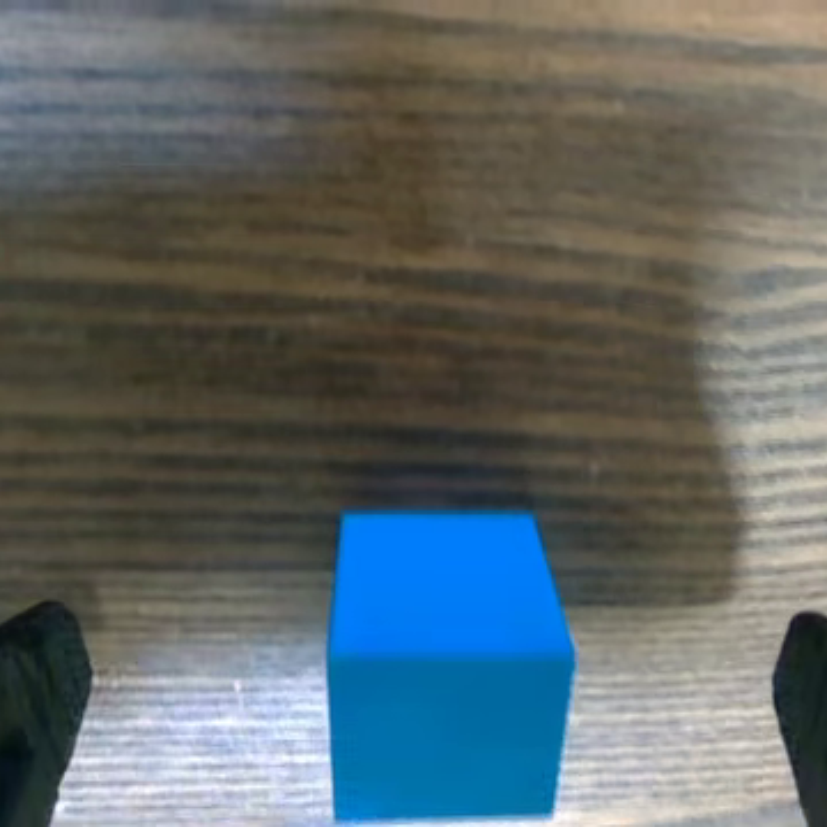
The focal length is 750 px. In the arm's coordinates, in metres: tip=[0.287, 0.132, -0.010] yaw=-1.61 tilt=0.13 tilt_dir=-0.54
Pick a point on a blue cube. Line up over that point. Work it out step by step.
Blue cube: pixel (449, 655)
Spot straight below the gripper: (430, 652)
Error right in the image ≈ 0.000 m
Error up in the image ≈ 0.016 m
Image right, in the arm's axes = (cos(yaw), sin(yaw)) = (cos(-1.61), sin(-1.61)) = (-0.039, -0.999)
Image up, in the arm's axes = (-sin(yaw), cos(yaw)) = (0.999, -0.039)
Move = error right * image right + error up * image up = 0.000 * (-0.039, -0.999) + 0.016 * (0.999, -0.039) = (0.016, -0.001) m
New position = tip + move = (0.287, 0.132) + (0.016, -0.001) = (0.303, 0.131) m
Length of the move = sqrt(0.016^2 + (-0.001)^2) = 0.016 m
Lined up before the move (within 0.02 m)? 0.016 < 0.02, so yes
